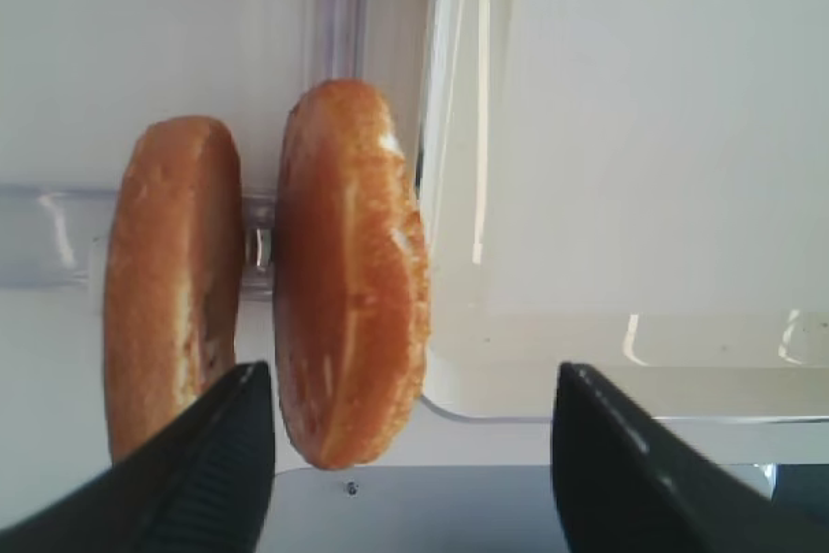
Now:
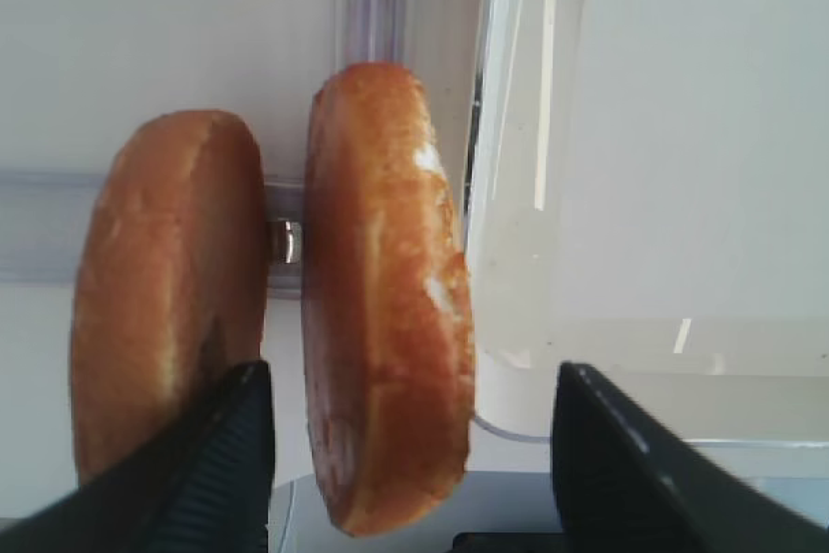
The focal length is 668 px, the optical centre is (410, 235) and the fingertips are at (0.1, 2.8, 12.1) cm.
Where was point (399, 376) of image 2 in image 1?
[370, 304]
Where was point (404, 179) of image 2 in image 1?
[372, 156]
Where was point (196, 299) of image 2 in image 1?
[202, 255]
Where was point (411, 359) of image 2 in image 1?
[380, 288]
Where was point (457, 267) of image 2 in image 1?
[414, 221]
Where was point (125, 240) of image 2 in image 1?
[151, 199]
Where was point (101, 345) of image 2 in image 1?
[131, 282]
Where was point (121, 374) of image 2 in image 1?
[147, 303]
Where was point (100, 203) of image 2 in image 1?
[128, 175]
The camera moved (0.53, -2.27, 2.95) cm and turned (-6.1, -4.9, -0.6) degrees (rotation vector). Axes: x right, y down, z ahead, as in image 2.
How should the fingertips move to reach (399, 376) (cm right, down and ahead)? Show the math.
Match in image 1: (370, 304)
Lens distortion: small
With the camera's turn undone = (370, 304) rotated by (6.1, 4.9, 0.6) degrees = (427, 232)
Shift in y = 232 - 376 = -144 px
Pixels from centre = 232 - 235 = -3 px
Depth = (focal length × move down - pixels from centre × move ahead) / shift = (668 × (-2.27) - (-3) × 2.95) / (-144) = (-1516.36 - (-8.85)) / (-144) = -1507.51 / (-144) = 10.5 cm
Right of the camera = (x - centre x) × depth / focal length = (399 - 410) × 10.5 / 668 = -0.2 cm
Down from the camera = (y - centre y) × depth / focal length = (376 - 235) × 10.5 / 668 = 2.2 cm
From the fingertips = (right, down, depth) - fingertips = (-0.2, 2.2, 10.5) - (0.1, 2.8, 12.1) = (-0.3, -0.6, -1.6) cm
Is that point where the fingertips would close? maybe
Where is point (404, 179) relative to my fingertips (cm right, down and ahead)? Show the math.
Match in image 1: (372, 156)
Lens distortion: small
With the camera's turn undone = (372, 156) rotated by (6.1, 4.9, 0.6) degrees = (430, 83)
Shift in y = 83 - 179 = -96 px
Pixels from centre = 83 - 235 = -152 px
Depth = (focal length × move down - pixels from centre × move ahead) / shift = (668 × (-2.27) - (-152) × 2.95) / (-96) = (-1516.36 - (-448.4)) / (-96) = -1067.96 / (-96) = 11.1 cm
Right of the camera = (x - centre x) × depth / focal length = (404 - 410) × 11.1 / 668 = -0.1 cm
Down from the camera = (y - centre y) × depth / focal length = (179 - 235) × 11.1 / 668 = -0.9 cm
From the fingertips = (right, down, depth) - fingertips = (-0.1, -0.9, 11.1) - (0.1, 2.8, 12.1) = (-0.2, -3.7, -1.0) cm
Is that point where the fingertips would close? no
